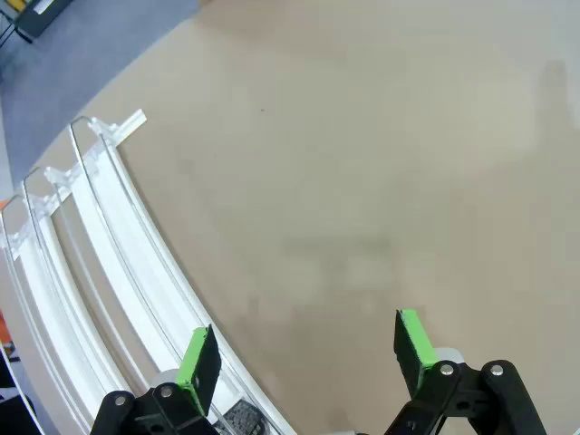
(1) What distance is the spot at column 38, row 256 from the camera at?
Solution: I'd estimate 281 millimeters.
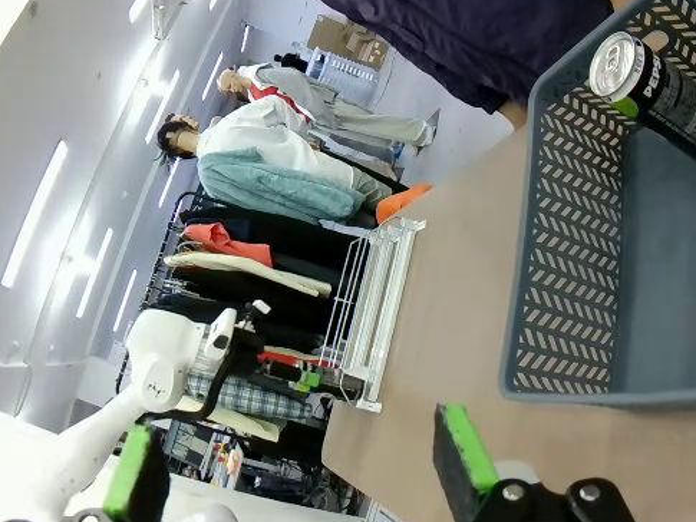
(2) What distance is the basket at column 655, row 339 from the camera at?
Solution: I'd estimate 394 millimeters.
